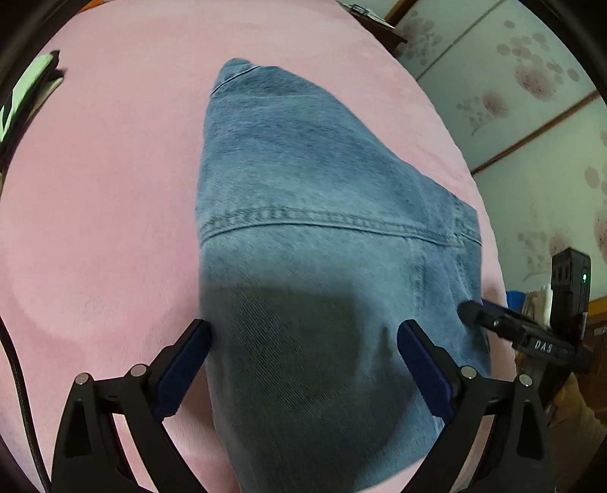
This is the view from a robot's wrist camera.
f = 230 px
How far off is the spot at pixel column 364, row 194 from whoever took this picture, in metres? Just the number.
=> 0.144
How far is the jeans at column 303, row 265 to the spot at pixel column 227, row 211, in metres? Just the number.
=> 0.048
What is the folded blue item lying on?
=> The folded blue item is lying on a soft pink surface.
is the spot at pixel column 263, row 94 more distant from the lens than the jeans at column 303, row 265
True or false?
=> True
What is the depth value of the spot at pixel column 484, row 291, in metres? Just the number.
=> 0.257
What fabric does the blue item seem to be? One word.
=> Denim
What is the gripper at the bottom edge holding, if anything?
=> It isn't holding anything; its jaws are open.
